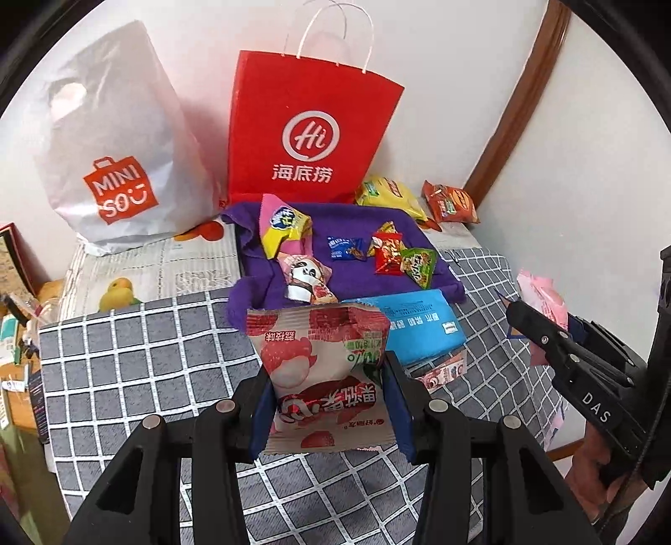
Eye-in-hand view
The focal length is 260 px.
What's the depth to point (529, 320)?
5.0 in

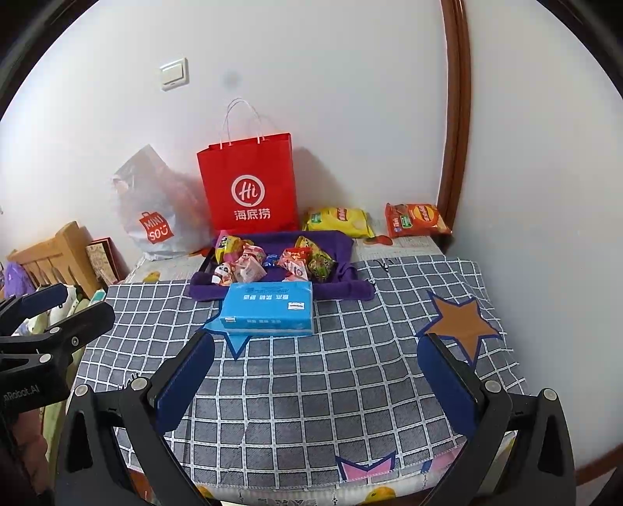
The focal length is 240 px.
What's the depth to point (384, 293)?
18.4 in

